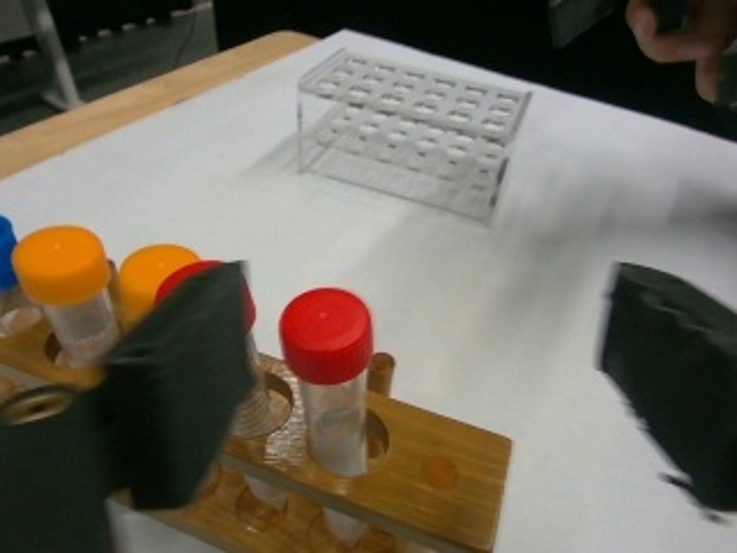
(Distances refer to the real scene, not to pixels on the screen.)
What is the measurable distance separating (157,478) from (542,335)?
25.7 cm

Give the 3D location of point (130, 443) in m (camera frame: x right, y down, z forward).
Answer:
(-0.031, 0.022, 0.065)

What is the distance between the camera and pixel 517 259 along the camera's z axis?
33.7cm

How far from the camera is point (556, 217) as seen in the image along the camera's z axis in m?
0.38

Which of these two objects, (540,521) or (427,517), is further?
(540,521)

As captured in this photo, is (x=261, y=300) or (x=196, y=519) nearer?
(x=196, y=519)

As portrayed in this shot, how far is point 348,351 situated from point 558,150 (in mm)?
413

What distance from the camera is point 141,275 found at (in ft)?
0.42

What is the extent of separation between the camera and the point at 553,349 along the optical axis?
0.924 ft

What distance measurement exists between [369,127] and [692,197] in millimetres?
280

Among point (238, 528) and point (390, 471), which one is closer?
point (390, 471)

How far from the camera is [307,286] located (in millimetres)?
304

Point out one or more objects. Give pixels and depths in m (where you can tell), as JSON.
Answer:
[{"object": "clear plastic rack", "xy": [415, 127]}, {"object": "wooden tube rack", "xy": [434, 459], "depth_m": 0.139}]

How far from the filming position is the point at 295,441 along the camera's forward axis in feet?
0.46

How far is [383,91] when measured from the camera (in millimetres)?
356

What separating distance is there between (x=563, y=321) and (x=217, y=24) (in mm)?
1516

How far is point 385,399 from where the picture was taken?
0.15 m

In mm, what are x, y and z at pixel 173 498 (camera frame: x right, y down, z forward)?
(-26, 30, 68)
